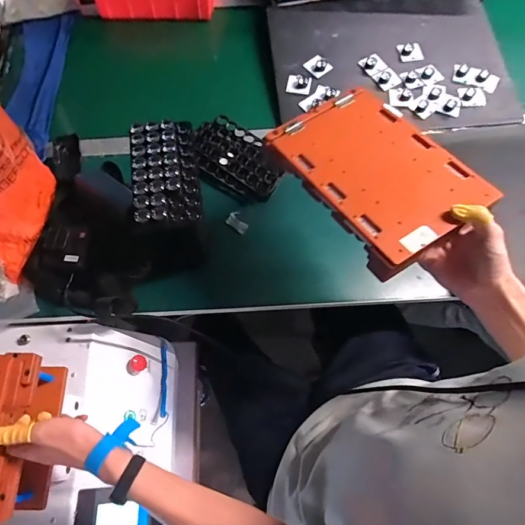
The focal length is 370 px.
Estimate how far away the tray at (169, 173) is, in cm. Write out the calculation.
Edges: (165, 120), (171, 224)
Real size ≈ 16.0 cm
Apparent size = √((171 - 165)² + (224 - 120)²) = 104 px
Depth = focal length × real size / apparent size = 370 × 16.0 / 104 = 56.9 cm
